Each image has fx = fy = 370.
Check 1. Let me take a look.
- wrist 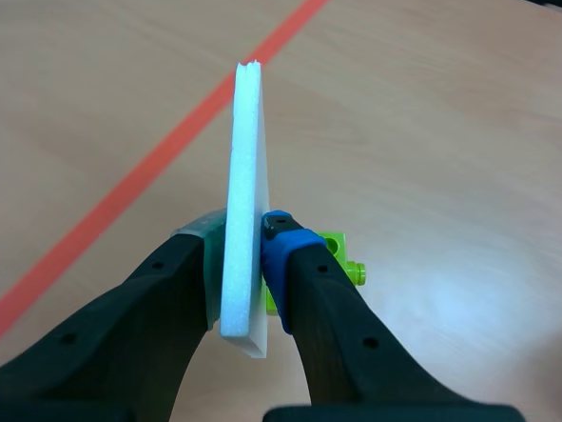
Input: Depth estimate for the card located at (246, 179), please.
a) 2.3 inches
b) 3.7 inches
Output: b
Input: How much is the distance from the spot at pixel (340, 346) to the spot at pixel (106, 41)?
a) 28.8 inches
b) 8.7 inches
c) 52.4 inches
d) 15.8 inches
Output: d
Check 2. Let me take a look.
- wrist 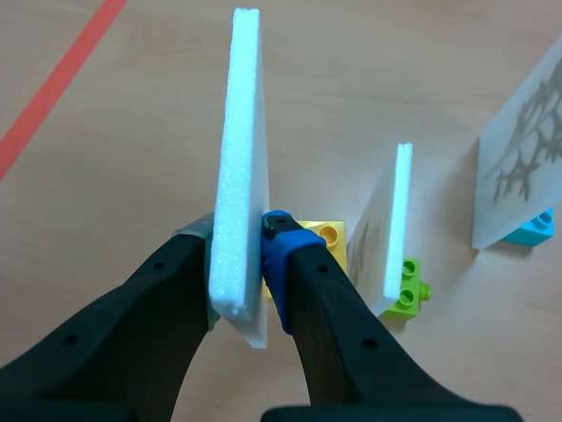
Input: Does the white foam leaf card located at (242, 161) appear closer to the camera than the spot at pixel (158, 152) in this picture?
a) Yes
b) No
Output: a
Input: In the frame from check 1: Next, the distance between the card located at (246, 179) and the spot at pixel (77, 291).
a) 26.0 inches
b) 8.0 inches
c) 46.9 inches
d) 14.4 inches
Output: b
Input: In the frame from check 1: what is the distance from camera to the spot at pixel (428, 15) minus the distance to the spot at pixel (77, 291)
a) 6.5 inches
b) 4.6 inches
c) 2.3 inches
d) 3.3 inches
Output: a
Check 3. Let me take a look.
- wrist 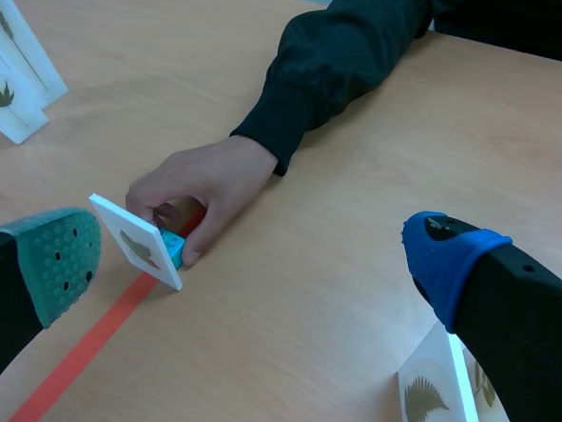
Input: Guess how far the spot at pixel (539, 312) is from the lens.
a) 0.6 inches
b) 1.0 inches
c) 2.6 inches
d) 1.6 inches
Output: c
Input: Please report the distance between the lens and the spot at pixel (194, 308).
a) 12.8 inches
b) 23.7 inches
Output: a
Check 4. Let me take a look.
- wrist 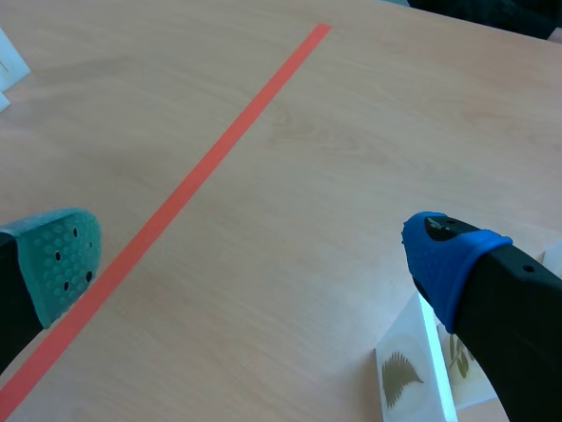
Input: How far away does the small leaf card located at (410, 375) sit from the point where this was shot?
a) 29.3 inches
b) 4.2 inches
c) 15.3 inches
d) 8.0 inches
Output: d
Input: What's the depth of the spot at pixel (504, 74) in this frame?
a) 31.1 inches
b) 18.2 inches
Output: b
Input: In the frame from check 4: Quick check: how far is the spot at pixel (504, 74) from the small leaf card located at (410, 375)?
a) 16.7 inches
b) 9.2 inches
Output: a
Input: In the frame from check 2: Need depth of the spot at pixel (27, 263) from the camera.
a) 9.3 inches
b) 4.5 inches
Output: a
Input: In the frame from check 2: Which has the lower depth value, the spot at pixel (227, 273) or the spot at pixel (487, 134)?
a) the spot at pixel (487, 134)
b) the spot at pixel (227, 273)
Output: b
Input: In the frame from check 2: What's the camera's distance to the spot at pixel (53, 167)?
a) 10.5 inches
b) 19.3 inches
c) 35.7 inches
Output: a
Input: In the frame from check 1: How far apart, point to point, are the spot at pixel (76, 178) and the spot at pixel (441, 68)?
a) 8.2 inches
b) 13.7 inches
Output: b
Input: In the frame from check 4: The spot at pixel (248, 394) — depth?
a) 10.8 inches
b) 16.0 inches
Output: a
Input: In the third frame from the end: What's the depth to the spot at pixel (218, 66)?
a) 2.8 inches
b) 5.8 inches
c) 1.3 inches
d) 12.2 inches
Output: d
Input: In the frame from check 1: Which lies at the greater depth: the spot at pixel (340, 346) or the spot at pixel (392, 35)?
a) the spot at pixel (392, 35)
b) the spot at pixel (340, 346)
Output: a
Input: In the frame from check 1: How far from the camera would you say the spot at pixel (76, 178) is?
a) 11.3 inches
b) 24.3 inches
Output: a
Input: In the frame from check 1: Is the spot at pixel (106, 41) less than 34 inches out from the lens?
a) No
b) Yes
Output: b
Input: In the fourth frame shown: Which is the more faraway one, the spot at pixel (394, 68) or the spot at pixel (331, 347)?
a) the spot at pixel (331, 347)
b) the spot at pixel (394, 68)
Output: b
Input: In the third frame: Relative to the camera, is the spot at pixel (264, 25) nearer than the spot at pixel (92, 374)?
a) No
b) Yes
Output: a
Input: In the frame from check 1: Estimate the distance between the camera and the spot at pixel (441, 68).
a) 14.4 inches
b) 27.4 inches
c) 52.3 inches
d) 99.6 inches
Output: a
